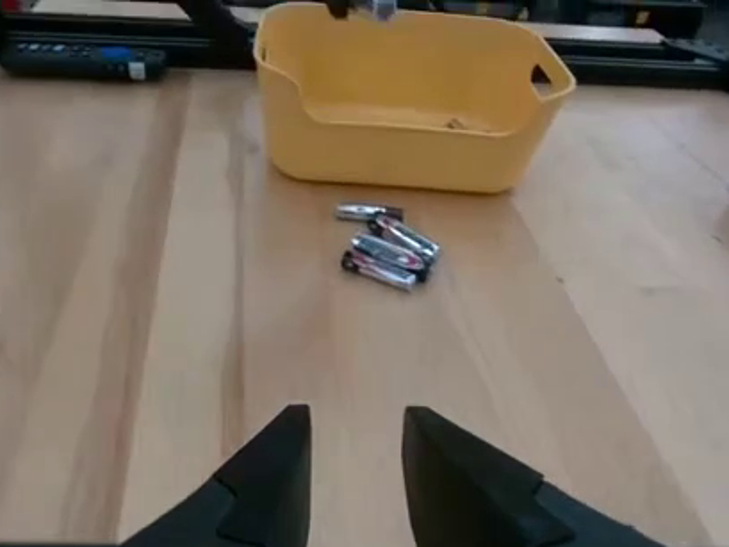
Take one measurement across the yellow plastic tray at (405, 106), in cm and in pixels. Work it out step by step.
True span ≈ 18.2 cm
Edges: (260, 87), (557, 111)
Span in pixels = sqrt((557 - 260)^2 + (111 - 87)^2) = 298 px
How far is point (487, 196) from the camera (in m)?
0.402
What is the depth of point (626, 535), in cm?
6.2
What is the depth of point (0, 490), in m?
0.223
